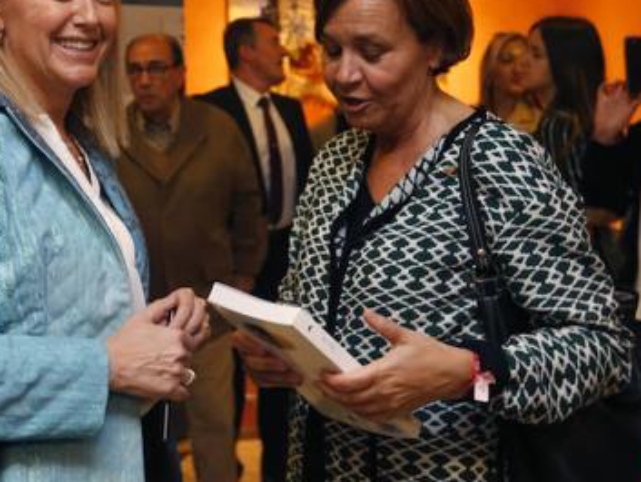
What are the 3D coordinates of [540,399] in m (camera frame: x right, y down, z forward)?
(0.31, 0.22, 1.79)

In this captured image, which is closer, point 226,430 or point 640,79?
point 640,79

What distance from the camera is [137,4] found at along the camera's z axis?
5.30 metres

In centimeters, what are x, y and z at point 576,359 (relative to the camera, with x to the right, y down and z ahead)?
(36, 17, 181)

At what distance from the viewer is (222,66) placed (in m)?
10.7

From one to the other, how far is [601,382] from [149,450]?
678mm

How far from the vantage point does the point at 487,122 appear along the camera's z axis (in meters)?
1.91

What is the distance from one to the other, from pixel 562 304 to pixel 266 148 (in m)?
3.97

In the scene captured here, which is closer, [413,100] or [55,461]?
[55,461]

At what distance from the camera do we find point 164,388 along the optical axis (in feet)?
5.12

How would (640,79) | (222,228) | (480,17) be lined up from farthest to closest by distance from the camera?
(480,17), (222,228), (640,79)

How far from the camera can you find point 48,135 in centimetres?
163

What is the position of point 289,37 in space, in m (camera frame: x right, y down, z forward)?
(-0.26, -1.74, 10.76)

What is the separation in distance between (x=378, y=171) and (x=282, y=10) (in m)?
8.83

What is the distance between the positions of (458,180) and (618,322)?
1.06 ft

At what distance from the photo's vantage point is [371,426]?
72.1 inches

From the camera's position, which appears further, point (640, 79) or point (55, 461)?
point (640, 79)

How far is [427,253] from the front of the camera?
184cm

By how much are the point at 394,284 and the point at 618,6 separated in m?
8.56

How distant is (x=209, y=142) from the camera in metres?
4.87

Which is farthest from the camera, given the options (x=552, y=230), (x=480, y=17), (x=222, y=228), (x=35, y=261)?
(x=480, y=17)

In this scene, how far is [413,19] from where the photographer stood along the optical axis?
1.91 meters

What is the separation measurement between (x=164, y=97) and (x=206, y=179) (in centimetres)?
37
